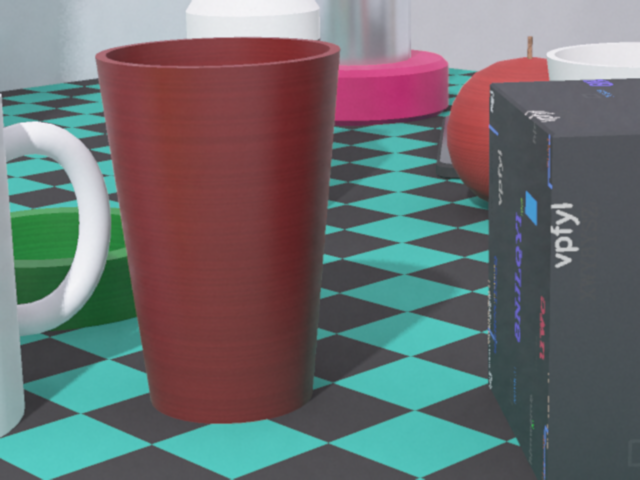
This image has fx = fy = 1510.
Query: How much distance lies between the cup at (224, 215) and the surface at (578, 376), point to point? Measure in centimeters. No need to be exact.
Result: 11
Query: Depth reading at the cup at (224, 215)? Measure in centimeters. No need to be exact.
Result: 43
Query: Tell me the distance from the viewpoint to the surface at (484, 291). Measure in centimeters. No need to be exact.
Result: 58
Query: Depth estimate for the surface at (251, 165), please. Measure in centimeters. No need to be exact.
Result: 42
